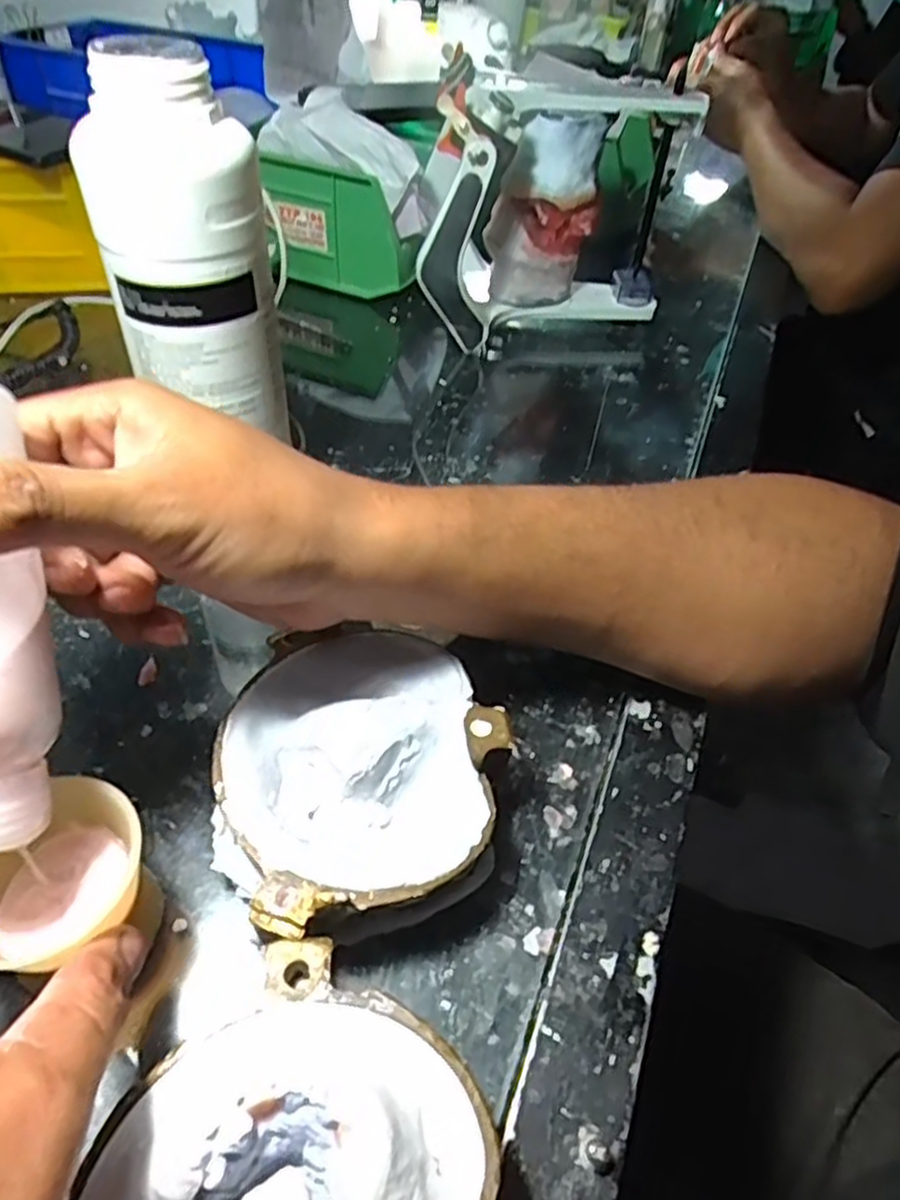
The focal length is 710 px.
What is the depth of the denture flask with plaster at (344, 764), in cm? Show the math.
Edges: (362, 627), (364, 918)
Real size ~ 10.4 cm
Size in the image = sqrt((364 - 362)**2 + (918 - 627)**2) = 291 px
Distance from the camera = focal length * real size / size in the image = 710 * 10.4 / 291 = 25.4 cm
